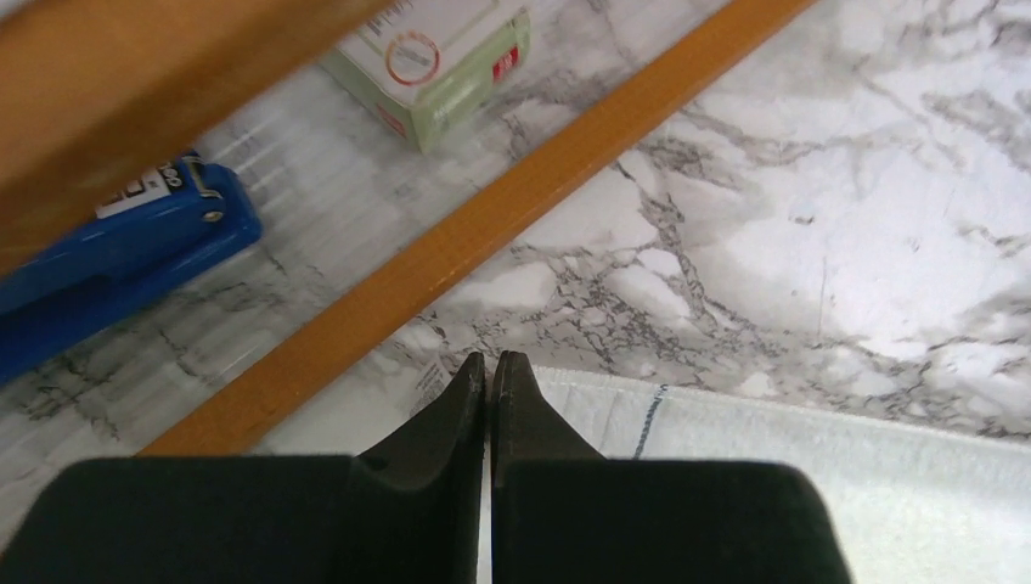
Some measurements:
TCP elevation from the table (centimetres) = 5.3
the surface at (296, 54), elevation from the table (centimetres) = 15.2
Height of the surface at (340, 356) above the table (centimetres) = 2.0
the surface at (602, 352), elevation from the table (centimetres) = 0.0
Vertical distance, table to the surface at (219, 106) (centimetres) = 15.2
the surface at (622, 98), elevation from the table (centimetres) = 1.9
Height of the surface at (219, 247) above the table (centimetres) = 2.1
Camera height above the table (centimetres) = 20.4
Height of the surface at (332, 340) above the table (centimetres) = 2.0
